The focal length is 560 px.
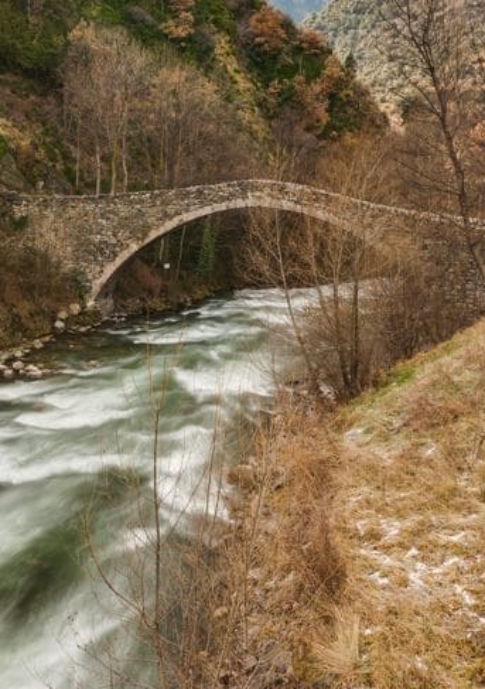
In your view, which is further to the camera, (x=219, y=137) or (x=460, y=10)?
(x=219, y=137)

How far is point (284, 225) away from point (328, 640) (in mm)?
24005

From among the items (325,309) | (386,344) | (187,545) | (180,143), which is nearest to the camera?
(187,545)

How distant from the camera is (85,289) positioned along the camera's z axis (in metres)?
19.4

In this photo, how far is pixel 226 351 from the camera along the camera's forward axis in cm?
1708

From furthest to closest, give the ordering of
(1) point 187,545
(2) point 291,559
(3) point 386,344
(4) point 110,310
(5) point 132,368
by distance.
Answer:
1. (4) point 110,310
2. (5) point 132,368
3. (3) point 386,344
4. (1) point 187,545
5. (2) point 291,559

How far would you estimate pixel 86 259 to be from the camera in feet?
64.6

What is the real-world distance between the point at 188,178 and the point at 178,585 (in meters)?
26.1

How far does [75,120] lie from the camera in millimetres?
28995

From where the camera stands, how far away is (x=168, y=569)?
6376 millimetres

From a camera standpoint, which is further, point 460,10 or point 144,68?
point 144,68

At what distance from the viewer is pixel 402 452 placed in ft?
24.6

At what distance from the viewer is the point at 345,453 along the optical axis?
8016 mm

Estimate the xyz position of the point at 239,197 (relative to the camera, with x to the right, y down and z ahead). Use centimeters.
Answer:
(-25, -635, 2421)

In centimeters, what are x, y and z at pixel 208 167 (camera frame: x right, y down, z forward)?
(-200, -972, 3059)

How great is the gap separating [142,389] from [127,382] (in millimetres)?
938

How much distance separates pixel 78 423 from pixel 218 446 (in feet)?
10.7

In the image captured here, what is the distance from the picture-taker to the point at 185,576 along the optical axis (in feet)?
20.4

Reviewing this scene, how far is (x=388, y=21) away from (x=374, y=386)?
8239mm

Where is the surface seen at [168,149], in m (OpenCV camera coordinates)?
(-3.92, -10.15, 28.64)

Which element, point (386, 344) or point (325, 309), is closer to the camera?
point (325, 309)

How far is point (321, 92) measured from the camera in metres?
47.7

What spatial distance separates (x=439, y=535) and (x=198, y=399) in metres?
7.75
